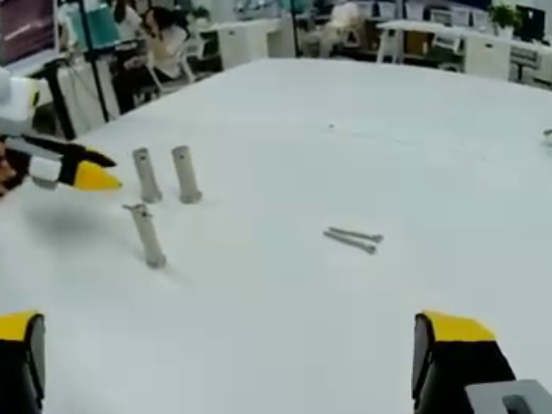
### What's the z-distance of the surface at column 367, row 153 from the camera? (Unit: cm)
The depth is 44.1 cm.

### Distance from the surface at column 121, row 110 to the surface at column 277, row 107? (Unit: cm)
Estimated: 204.9 cm.

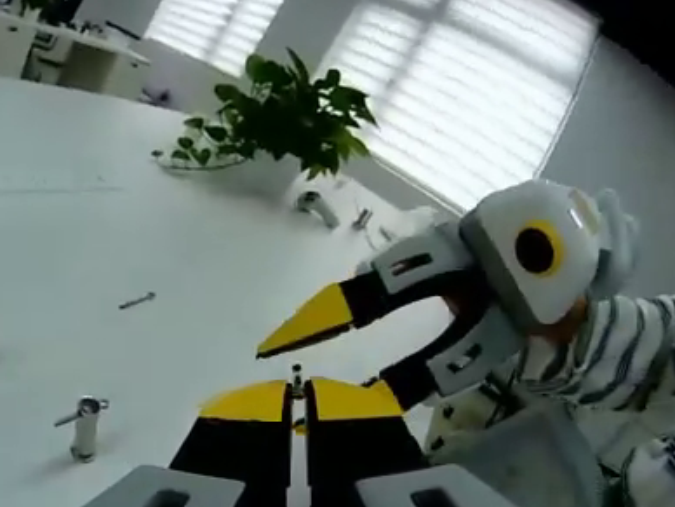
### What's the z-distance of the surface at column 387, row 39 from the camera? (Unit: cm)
The depth is 240.5 cm.

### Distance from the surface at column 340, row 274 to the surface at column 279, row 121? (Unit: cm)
Estimated: 37.6 cm.

